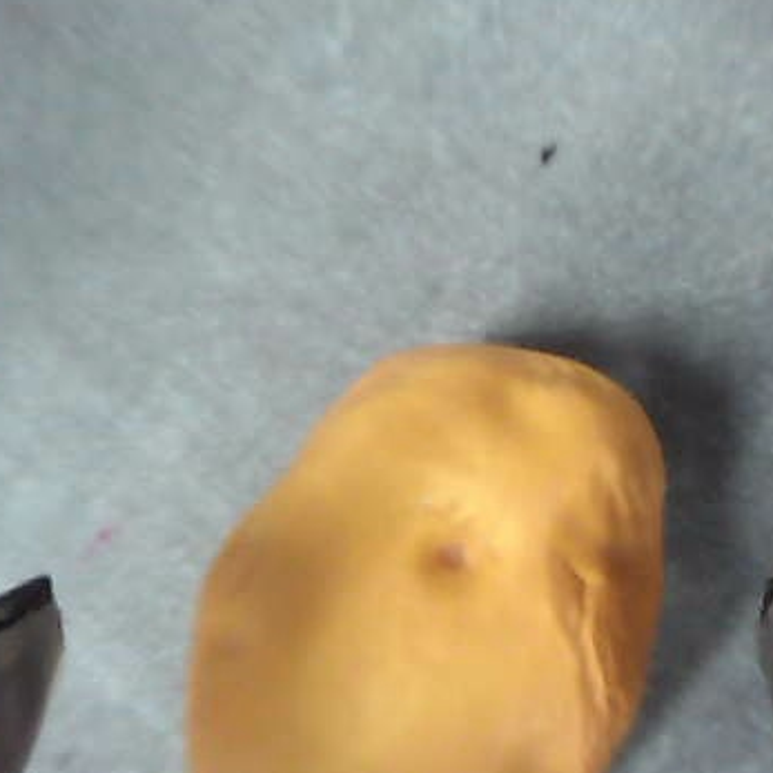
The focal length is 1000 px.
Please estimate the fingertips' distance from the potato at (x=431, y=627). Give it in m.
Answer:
~0.010 m
